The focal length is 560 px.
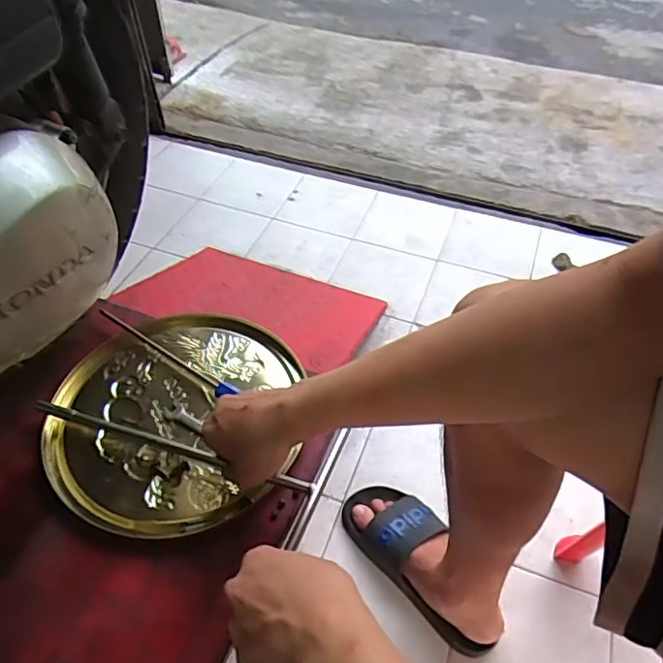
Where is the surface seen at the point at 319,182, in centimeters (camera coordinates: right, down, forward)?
(-3.1, -37.9, 141.3)

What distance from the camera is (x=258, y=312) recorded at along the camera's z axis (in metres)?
1.005

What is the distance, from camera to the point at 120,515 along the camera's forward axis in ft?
1.670

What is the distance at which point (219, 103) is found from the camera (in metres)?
1.824

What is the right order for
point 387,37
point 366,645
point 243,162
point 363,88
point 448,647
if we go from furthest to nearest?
point 387,37 → point 363,88 → point 243,162 → point 448,647 → point 366,645

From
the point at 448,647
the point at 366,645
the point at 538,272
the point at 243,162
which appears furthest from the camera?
the point at 243,162

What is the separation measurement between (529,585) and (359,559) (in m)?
0.243

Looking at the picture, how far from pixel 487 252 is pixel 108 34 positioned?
924 mm

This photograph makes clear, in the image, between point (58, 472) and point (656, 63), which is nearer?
point (58, 472)

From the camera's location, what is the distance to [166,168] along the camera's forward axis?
142.9 centimetres

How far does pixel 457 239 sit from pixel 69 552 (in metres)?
1.035

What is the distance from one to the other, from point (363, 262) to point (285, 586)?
941 mm

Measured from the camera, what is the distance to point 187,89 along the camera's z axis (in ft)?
6.230

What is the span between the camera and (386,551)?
0.768 metres

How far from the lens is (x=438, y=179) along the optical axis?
151.8cm

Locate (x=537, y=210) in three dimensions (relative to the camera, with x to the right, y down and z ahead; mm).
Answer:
(519, -304, 1400)

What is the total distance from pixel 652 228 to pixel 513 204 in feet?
1.143

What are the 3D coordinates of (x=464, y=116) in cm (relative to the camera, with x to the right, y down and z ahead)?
(42.3, -68.2, 176.3)

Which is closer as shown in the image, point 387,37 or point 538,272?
point 538,272

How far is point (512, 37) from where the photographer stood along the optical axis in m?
2.448

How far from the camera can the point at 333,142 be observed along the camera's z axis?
1.665 metres

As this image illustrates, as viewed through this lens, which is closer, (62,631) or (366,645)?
(366,645)

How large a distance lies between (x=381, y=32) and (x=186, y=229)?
174.4 centimetres
